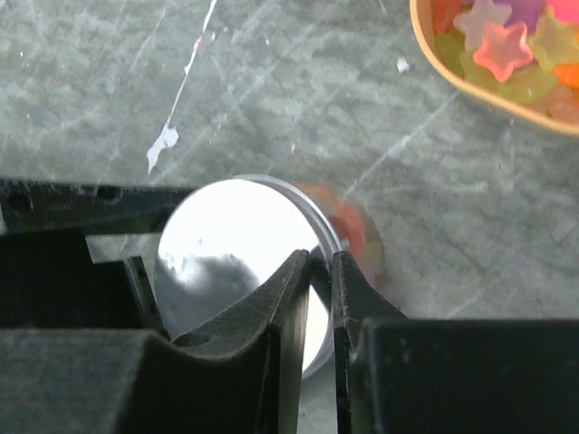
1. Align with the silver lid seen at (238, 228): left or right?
To bring the tool in line with the silver lid seen at (238, 228), nudge it left.
